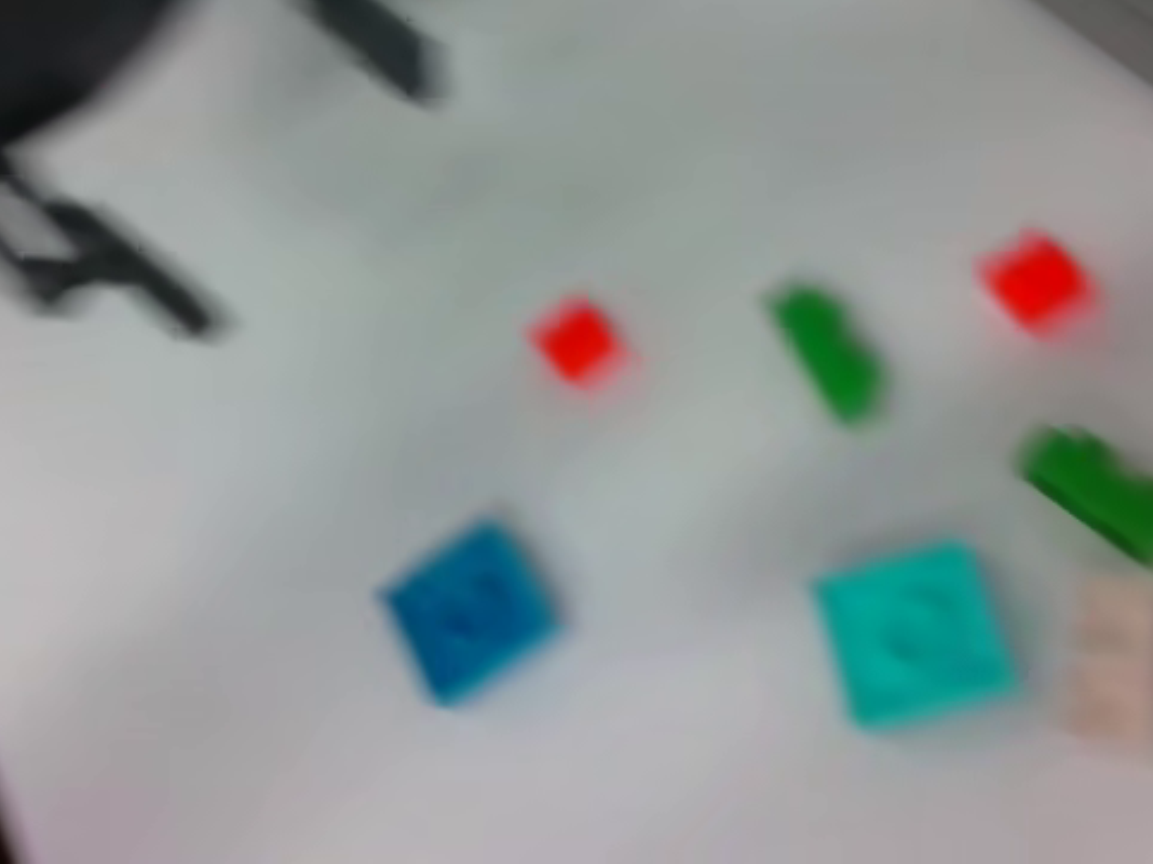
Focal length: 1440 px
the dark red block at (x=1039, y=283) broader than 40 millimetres No
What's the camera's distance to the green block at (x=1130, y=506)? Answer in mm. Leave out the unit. 283
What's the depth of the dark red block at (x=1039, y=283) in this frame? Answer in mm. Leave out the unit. 312
